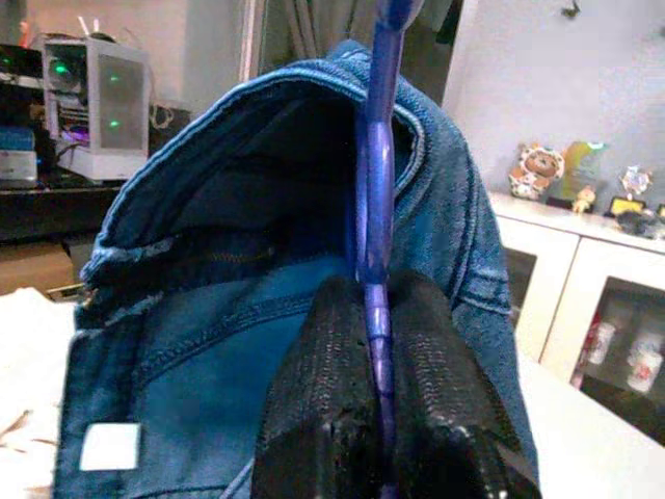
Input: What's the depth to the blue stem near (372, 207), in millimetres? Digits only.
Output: 85
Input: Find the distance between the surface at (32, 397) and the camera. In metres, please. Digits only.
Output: 0.396
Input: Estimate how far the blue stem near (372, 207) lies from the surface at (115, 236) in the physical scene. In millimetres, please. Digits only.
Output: 100
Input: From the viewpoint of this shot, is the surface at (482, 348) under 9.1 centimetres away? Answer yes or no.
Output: no
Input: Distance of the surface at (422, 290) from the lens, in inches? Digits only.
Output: 3.2
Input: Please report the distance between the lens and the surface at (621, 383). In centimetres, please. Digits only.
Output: 86.7
